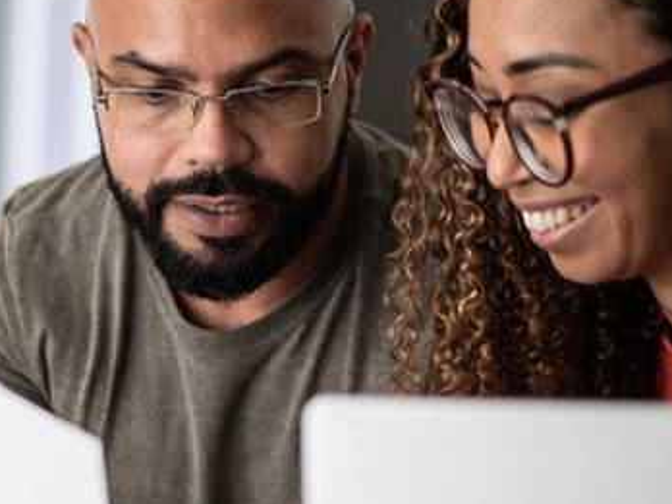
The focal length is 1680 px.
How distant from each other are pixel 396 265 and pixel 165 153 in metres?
0.23

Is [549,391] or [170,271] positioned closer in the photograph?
[549,391]

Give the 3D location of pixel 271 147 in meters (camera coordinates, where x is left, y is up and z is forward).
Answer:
(0.06, 0.09, 1.50)

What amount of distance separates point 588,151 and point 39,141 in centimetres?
307

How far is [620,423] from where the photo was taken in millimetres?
586

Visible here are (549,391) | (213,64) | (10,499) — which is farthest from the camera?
(213,64)

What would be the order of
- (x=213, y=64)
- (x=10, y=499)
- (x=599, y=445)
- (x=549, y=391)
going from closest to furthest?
(x=599, y=445) < (x=10, y=499) < (x=549, y=391) < (x=213, y=64)

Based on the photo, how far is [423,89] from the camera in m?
1.31

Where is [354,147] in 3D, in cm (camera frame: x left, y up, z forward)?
(-2, 10, 169)

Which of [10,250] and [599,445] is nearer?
[599,445]

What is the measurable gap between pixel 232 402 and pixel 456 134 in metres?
0.50

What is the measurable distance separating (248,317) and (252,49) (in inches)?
10.4

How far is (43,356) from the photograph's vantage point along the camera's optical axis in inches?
65.4

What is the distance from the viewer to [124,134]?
1.52 m

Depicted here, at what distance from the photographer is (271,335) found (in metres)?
1.57

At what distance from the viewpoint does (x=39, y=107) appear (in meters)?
4.02

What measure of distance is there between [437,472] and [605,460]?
60 millimetres

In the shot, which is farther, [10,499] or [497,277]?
[497,277]

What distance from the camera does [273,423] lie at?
157 centimetres

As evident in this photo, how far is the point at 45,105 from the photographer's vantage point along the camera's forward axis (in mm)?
4012

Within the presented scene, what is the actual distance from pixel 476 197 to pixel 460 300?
79mm

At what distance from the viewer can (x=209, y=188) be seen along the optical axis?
1492 mm

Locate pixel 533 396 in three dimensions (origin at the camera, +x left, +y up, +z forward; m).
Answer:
(-0.15, -0.11, 1.26)
